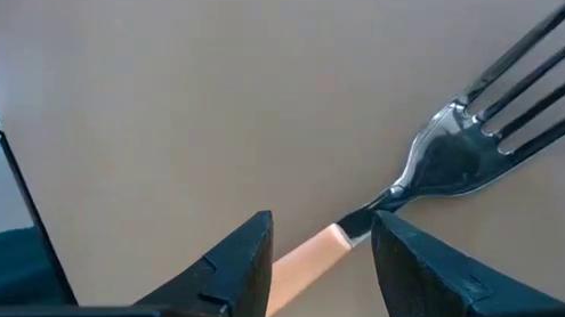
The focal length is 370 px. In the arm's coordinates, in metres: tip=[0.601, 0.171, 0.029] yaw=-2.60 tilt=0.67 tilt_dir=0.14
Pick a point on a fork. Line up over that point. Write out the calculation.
Fork: at (459, 162)
Spot straight below the gripper: (363, 220)
Offset right in the image ~ 0.028 m
Offset up in the image ~ 0.020 m
Image right, in the arm's axes = (cos(yaw), sin(yaw)) = (cos(-2.60), sin(-2.60)) = (-0.857, -0.516)
Image up, in the arm's axes = (-sin(yaw), cos(yaw)) = (0.516, -0.857)
Move = offset right * image right + offset up * image up = 0.028 * (-0.857, -0.516) + 0.020 * (0.516, -0.857) = (-0.014, -0.032) m
Goal = tip + move = (0.601, 0.171) + (-0.014, -0.032) = (0.587, 0.139) m
Length of the move = sqrt((-0.014)**2 + (-0.032)**2) = 0.035 m
Already lined up (within 0.02 m)? 0.035 >= 0.02, so no
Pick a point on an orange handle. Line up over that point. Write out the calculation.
Orange handle: at (299, 268)
Spot straight below the gripper: (363, 220)
Offset right in the image ~ -0.021 m
Offset up in the image ~ -0.019 m
Image right, in the arm's axes = (cos(yaw), sin(yaw)) = (cos(-2.60), sin(-2.60)) = (-0.857, -0.516)
Image up, in the arm's axes = (-sin(yaw), cos(yaw)) = (0.516, -0.857)
Move = offset right * image right + offset up * image up = -0.021 * (-0.857, -0.516) + (-0.019) * (0.516, -0.857) = (0.008, 0.027) m
Goal = tip + move = (0.601, 0.171) + (0.008, 0.027) = (0.609, 0.198) m
Length of the move = sqrt(0.008**2 + 0.027**2) = 0.028 m
Already lined up (within 0.02 m)? 0.028 >= 0.02, so no
